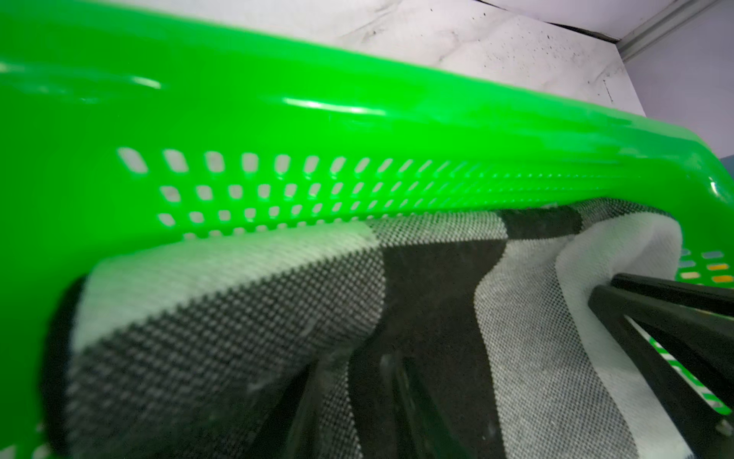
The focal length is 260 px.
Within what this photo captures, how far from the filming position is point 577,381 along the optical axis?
140 millimetres

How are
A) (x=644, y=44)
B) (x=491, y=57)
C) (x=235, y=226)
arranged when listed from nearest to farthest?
(x=235, y=226)
(x=491, y=57)
(x=644, y=44)

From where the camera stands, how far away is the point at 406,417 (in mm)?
67

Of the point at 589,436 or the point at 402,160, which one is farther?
the point at 589,436

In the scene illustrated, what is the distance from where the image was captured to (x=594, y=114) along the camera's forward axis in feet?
0.317

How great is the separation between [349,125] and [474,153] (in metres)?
0.047

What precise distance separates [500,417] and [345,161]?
0.134 metres

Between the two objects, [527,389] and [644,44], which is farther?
[644,44]

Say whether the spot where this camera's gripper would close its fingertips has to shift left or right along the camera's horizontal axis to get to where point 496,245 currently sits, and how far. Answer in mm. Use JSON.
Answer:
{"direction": "right", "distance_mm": 68}

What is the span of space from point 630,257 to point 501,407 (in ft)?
0.399

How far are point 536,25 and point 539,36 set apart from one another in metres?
0.016

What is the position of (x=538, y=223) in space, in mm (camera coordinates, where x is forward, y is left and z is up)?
(147, -101, 1)

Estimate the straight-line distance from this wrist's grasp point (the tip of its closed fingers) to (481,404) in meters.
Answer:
0.066

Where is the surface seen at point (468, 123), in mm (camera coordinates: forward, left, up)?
(73, -30, 27)

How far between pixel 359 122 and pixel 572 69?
0.423 meters

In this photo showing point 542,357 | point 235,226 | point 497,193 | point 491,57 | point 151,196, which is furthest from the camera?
point 491,57

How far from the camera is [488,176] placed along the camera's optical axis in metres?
0.102

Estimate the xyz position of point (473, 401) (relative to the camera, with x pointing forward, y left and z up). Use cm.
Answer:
(11.9, -5.1, -7.6)

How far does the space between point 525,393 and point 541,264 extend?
0.068m

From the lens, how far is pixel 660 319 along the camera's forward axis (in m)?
0.130

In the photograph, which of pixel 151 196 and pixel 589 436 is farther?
pixel 589 436

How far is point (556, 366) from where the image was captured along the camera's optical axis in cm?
14.0

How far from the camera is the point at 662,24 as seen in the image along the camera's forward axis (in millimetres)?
402

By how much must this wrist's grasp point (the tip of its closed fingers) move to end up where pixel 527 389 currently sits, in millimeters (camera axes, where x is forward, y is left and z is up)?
(35, -83, -27)

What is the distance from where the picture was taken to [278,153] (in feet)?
0.203

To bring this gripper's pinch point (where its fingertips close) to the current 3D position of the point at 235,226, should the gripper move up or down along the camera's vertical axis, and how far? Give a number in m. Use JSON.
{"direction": "up", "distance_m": 0.050}

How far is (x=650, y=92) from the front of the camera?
0.431m
